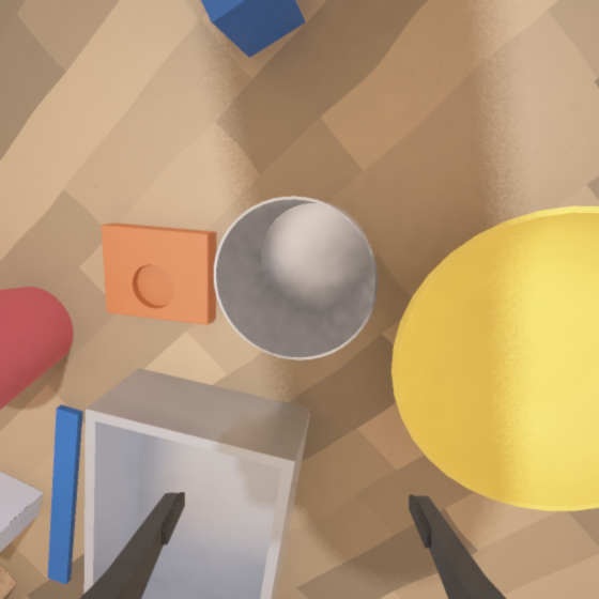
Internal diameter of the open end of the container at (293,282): 0.08 metres
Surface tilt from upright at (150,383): 0 degrees
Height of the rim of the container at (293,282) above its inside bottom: 0.07 metres
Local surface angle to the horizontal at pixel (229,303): 86 degrees
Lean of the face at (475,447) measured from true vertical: 44 degrees
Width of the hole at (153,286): 0.03 metres
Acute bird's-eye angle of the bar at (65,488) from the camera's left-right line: 78 degrees
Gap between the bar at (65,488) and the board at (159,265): 0.10 metres
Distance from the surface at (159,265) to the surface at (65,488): 0.22 metres
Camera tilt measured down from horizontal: 72 degrees
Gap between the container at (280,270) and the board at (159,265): 0.03 metres
